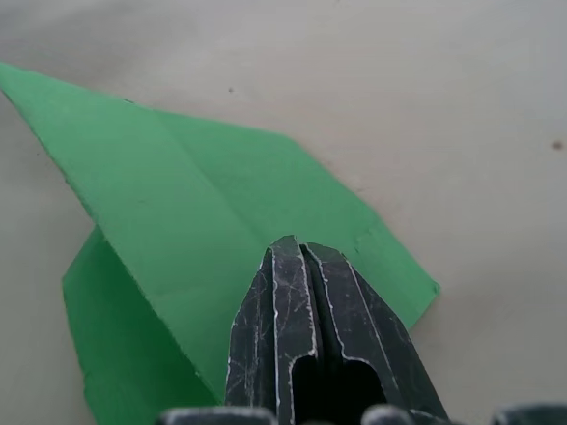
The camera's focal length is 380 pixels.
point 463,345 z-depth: 10.7 centimeters.
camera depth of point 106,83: 16.2 centimeters.
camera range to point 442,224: 12.2 centimeters.
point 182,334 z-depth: 9.1 centimeters.
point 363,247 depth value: 11.9 centimeters.
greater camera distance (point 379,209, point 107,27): Point 107,27.
